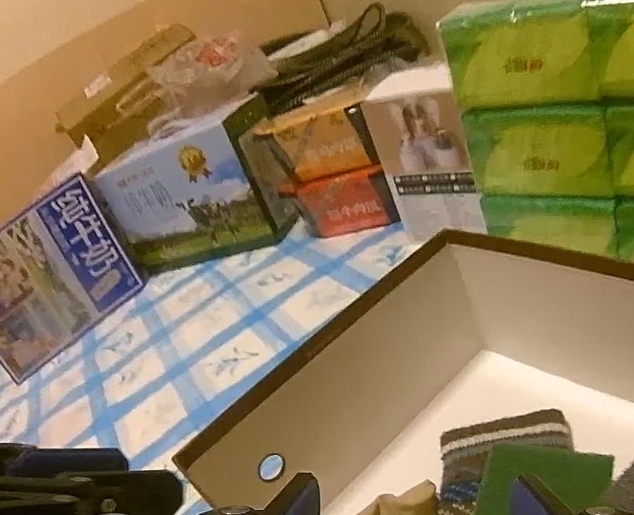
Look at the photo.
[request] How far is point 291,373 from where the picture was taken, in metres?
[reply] 0.338 m
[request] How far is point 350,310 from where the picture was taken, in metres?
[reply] 0.360 m
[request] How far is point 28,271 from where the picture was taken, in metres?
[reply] 0.804 m
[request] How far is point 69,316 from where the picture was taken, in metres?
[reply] 0.847 m
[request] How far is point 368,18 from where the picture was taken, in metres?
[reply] 1.430 m
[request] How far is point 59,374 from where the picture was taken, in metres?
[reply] 0.770 m
